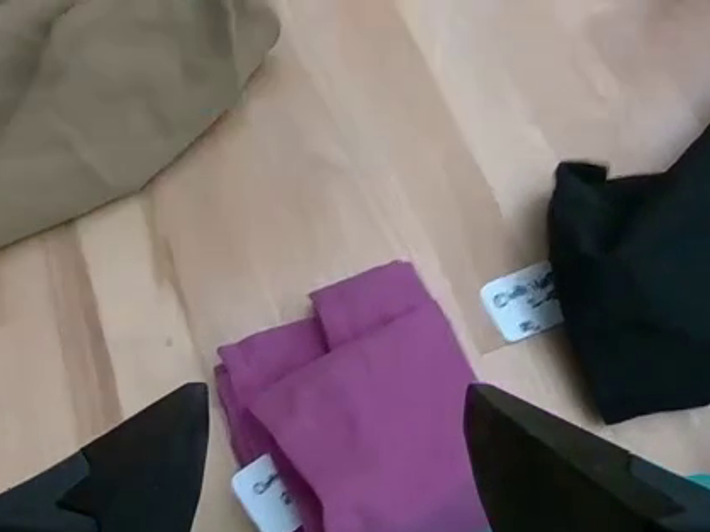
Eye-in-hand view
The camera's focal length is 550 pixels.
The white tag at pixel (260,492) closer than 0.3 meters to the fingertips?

Yes

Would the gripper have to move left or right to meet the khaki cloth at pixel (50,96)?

Left

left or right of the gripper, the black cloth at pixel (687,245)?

Right

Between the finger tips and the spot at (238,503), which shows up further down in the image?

The spot at (238,503)

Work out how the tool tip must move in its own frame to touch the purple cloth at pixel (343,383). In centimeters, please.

1.5 centimeters to the right; 6.1 centimeters down; 12.3 centimeters forward

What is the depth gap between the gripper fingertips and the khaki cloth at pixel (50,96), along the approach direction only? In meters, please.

0.227 meters

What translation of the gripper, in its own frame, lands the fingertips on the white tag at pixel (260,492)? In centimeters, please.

2.2 centimeters to the left; 10.7 centimeters down; 10.6 centimeters forward

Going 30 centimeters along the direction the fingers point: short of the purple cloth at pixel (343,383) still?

No

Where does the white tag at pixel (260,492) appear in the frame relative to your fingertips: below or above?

Below

